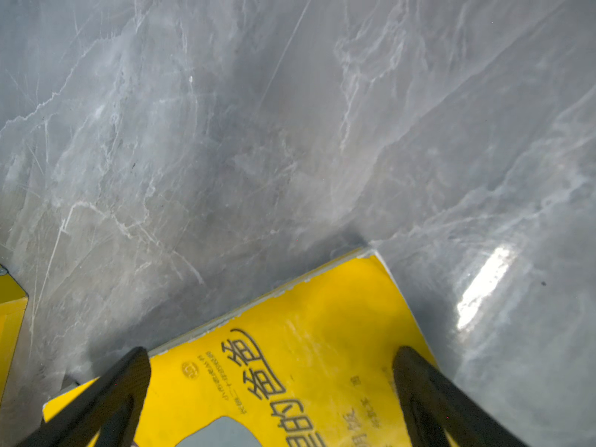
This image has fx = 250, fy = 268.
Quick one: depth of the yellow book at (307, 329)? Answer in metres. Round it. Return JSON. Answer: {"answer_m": 0.10}
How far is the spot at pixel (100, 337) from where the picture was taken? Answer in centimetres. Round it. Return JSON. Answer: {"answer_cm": 16}
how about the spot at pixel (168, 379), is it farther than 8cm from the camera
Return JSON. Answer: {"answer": true}
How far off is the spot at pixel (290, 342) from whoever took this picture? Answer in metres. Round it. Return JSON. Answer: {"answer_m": 0.11}
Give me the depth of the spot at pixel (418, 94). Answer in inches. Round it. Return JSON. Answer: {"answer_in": 4}
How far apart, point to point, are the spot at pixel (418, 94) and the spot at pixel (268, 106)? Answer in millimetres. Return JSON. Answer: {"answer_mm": 66}
